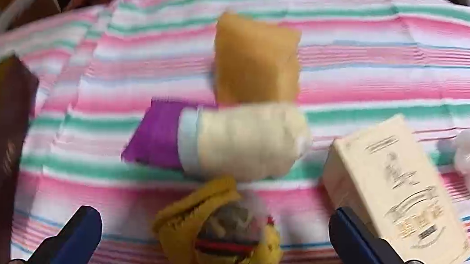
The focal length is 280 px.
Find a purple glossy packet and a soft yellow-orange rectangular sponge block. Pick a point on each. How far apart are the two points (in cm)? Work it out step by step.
Purple glossy packet: at (155, 140), depth: about 18.1 cm
Soft yellow-orange rectangular sponge block: at (256, 57), depth: about 16.9 cm
Difference in the image plane: about 8.4 cm
Depth difference = 18.1 - 16.9 = 1.2 cm
Distance = sqrt(difference in the image plane^2 + depth difference^2) = sqrt(8.4^2 + 1.2^2) = 8.5 cm
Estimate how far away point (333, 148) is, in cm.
13.7
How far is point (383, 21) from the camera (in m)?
0.236
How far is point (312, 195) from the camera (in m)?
0.167
